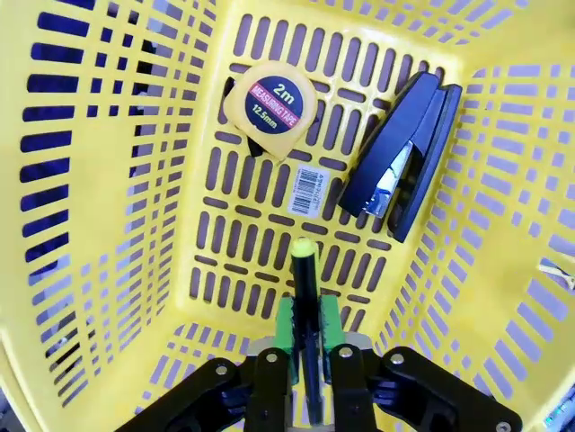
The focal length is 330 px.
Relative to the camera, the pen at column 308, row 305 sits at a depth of 0.139 metres.
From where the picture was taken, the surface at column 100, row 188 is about 0.149 metres away.
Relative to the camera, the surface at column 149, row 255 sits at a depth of 0.222 metres.
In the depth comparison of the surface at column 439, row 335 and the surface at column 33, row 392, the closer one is the surface at column 33, row 392.
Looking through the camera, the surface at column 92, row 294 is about 0.162 metres away.
